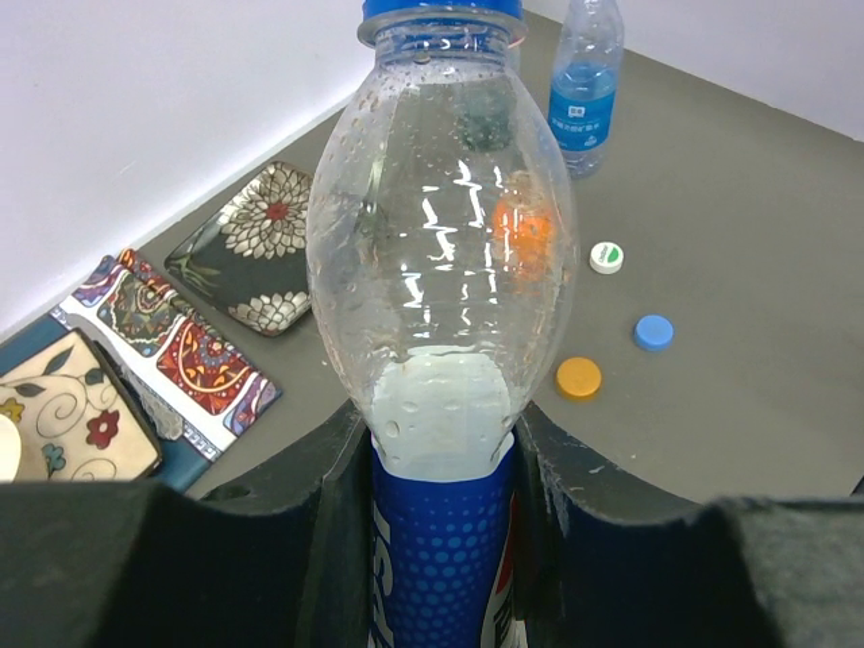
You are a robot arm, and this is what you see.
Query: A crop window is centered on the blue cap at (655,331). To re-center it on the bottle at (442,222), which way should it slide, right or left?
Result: Left.
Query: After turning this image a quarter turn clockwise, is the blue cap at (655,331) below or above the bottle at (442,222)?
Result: Below.
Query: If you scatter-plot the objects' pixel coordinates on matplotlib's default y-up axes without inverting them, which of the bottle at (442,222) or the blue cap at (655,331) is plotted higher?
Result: The blue cap.
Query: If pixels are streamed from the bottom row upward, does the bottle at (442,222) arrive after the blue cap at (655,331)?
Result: Yes.
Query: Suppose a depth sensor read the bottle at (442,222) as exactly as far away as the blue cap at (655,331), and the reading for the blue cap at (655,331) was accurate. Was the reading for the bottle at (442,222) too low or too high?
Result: Too high.
